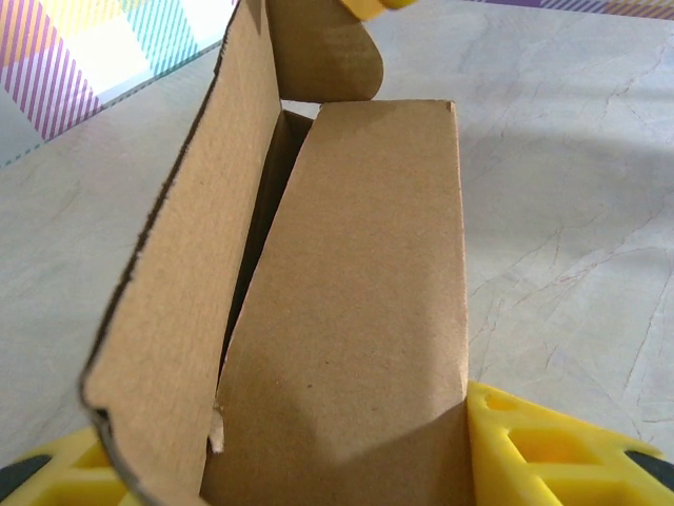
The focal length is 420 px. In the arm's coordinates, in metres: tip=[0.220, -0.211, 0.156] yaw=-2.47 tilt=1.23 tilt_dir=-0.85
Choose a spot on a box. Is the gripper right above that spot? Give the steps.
Box: pixel (348, 316)
Where the gripper would land: (334, 410)
Gap right in the picture ≈ 0.005 m
Gap up in the picture ≈ 0.011 m
Picture right, in the arm's axes = (cos(yaw), sin(yaw)) = (cos(-2.47), sin(-2.47)) = (-0.783, -0.622)
Picture up, in the arm's axes = (-sin(yaw), cos(yaw)) = (0.622, -0.783)
Move = gap right × picture right + gap up × picture up = 0.005 × (-0.783, -0.622) + 0.011 × (0.622, -0.783) = (0.003, -0.012) m
New position = tip + move = (0.220, -0.211) + (0.003, -0.012) = (0.223, -0.223) m
Distance to move = √(0.003² + (-0.012)²) = 0.012 m
Lined up (within 0.02 m)? 0.012 < 0.02, so yes
